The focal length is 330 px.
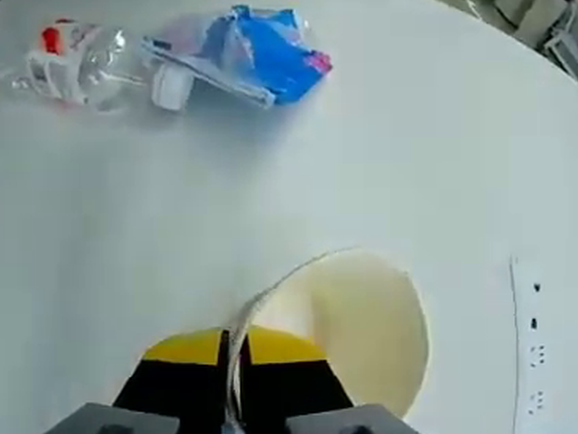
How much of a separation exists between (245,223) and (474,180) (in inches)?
8.22

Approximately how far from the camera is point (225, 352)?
0.095m

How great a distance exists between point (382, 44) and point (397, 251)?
9.29 inches

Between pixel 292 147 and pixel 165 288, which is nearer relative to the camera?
pixel 165 288

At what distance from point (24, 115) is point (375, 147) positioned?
272 millimetres

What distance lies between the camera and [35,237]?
15.6 centimetres

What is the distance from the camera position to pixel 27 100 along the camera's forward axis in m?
0.188

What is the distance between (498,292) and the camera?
22.4 centimetres

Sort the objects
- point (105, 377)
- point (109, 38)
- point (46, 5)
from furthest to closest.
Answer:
1. point (46, 5)
2. point (109, 38)
3. point (105, 377)

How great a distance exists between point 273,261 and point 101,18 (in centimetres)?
28.1

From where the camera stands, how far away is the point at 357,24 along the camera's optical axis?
330 mm

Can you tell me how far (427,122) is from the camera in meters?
0.282

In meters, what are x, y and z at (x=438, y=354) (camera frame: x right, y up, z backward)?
(0.101, -0.092, -0.192)

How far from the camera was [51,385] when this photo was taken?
0.127 m

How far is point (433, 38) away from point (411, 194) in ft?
0.889

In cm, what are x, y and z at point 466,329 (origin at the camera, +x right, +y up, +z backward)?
(12.9, -8.2, -20.5)

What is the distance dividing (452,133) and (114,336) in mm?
315

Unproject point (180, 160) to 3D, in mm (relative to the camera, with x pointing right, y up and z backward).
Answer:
(-69, 36, -203)

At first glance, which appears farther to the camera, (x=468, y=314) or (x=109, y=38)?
(x=468, y=314)

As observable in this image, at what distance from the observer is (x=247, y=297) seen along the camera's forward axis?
0.179 metres

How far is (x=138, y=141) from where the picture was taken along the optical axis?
0.657ft

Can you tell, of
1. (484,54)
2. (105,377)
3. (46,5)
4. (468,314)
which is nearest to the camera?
(105,377)

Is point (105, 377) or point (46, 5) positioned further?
point (46, 5)
